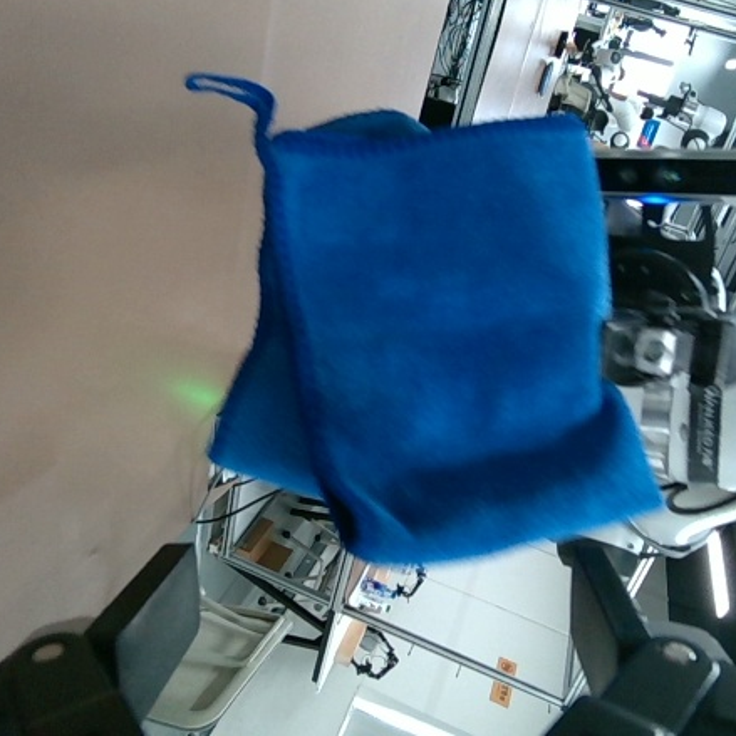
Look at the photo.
Find the distance between the towel @ x=418, y=388 and the camera.
Approximately 149 millimetres.

how much to nudge the hand left or right for the towel @ x=418, y=388
Maybe 9 millimetres right.

